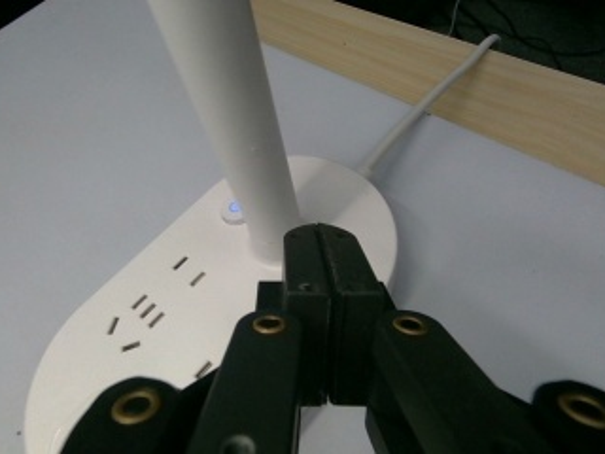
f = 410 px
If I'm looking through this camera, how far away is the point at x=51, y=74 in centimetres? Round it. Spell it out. thirty-three centimetres
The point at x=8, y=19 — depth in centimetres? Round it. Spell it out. forty-one centimetres
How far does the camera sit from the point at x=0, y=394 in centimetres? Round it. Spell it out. nineteen centimetres
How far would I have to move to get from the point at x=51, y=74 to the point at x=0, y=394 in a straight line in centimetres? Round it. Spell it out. twenty-six centimetres
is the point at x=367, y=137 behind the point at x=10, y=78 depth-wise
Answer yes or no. no
